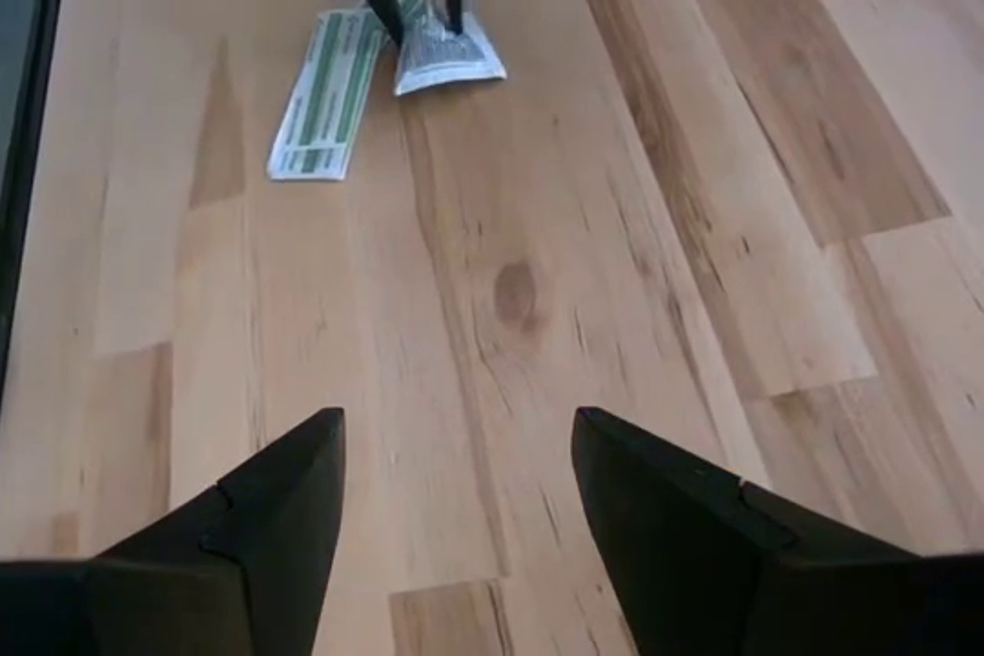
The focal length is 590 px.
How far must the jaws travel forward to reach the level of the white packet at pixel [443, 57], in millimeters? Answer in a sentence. Along where the gripper points, the separation between its tips and the white packet at pixel [443, 57] is 212 mm.
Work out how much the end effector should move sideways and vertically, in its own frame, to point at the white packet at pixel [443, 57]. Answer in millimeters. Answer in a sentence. The alignment correction needed for the white packet at pixel [443, 57] in the gripper frame is 4 mm to the right and 78 mm up.
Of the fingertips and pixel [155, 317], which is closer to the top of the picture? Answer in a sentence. Pixel [155, 317] is nearer the top of the picture than the fingertips.
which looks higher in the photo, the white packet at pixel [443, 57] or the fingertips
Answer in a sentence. The white packet at pixel [443, 57] is higher in the photo.
